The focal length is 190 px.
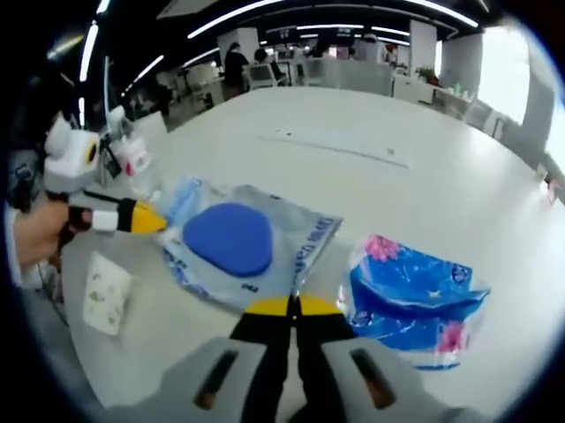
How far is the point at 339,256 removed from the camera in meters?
0.166

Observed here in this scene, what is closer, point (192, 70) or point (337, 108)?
point (337, 108)

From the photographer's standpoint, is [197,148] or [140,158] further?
[197,148]

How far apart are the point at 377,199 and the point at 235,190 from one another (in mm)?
176

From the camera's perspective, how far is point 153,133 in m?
1.353

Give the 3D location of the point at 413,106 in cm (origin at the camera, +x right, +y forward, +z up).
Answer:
(49.4, 52.4, 43.4)

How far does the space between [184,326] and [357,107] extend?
0.629m

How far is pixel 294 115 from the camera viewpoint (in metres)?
0.439

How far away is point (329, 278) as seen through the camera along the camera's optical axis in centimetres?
15.3

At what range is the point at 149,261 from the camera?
179 mm

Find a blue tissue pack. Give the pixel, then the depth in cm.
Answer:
[415,300], 10.2 cm

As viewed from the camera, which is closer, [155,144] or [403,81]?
[155,144]

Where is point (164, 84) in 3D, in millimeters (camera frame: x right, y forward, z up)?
(-3614, 3366, 3745)

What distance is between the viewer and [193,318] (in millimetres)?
134

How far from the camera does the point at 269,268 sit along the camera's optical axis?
15.6cm

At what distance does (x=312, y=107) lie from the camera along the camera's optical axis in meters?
0.481

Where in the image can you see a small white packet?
(105,293)

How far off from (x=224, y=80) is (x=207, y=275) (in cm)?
375.7

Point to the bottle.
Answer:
(132,163)

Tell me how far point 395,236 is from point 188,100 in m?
5.796
